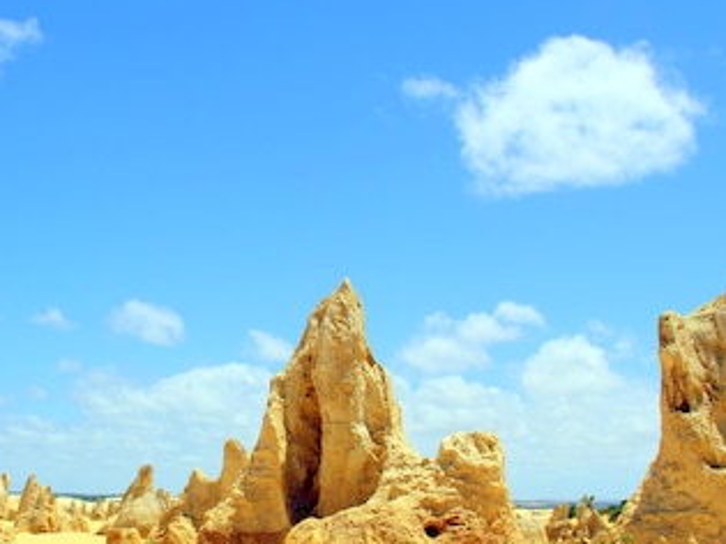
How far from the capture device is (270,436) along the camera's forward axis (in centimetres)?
1221

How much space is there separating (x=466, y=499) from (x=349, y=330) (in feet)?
7.70

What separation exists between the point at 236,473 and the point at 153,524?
19.1 feet

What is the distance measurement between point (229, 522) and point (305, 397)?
1.66 m

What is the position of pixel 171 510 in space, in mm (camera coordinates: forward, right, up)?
(23620, -3787, -4742)

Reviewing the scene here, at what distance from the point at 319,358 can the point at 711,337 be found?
761 centimetres

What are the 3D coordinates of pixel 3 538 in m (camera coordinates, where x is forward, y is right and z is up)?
(7.25, -2.22, -1.65)

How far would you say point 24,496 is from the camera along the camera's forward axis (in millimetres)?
32571

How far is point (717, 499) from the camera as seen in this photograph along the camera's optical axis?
1618 cm

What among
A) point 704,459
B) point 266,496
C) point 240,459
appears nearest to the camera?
point 266,496

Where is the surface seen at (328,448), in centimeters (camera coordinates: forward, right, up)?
(1217, -35, -178)

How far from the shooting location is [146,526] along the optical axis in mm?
26219

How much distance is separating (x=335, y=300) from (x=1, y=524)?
5.79 m

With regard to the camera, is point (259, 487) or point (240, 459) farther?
point (240, 459)

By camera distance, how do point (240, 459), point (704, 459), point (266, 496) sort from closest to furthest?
point (266, 496), point (704, 459), point (240, 459)

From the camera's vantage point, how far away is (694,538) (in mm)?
16102

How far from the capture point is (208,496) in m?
22.5

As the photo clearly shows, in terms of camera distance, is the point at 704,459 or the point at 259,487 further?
the point at 704,459

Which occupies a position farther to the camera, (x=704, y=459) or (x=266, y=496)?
(x=704, y=459)

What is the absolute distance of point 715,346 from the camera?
1781cm

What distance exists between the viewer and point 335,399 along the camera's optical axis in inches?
481

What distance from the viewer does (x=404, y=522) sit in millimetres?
10584

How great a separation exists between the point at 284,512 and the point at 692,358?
7.66 metres
